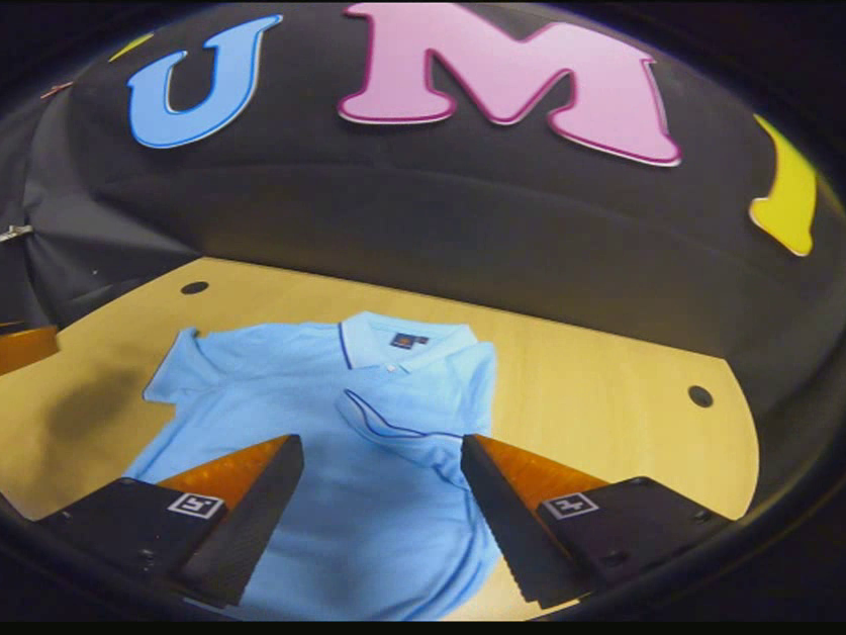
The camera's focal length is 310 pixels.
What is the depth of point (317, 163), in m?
0.336
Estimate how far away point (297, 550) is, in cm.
16.6
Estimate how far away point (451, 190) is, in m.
0.321
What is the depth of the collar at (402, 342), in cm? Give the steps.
Real size: about 16.7 cm
Edges: (341, 339), (469, 346)
Apparent size = sqrt((469 - 341)^2 + (346 - 339)^2) = 128 px
Depth = focal length * real size / apparent size = 310 * 16.7 / 128 = 40.4 cm
